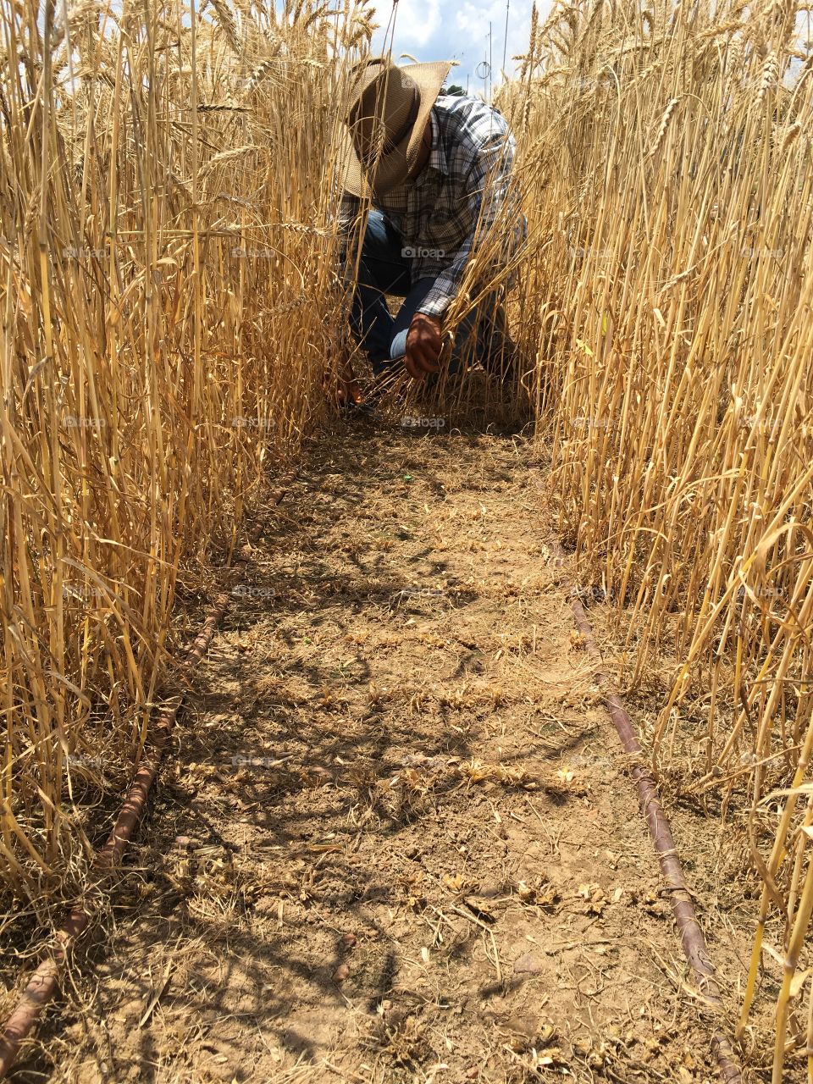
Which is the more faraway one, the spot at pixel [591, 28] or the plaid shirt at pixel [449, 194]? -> plaid shirt at pixel [449, 194]
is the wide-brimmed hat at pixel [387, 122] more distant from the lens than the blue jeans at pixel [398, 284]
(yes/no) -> No.
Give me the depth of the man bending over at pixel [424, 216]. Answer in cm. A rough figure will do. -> 295
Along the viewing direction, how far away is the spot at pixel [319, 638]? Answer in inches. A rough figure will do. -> 79
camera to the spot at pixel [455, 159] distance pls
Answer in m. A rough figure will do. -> 2.81
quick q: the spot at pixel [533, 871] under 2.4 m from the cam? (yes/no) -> Yes.
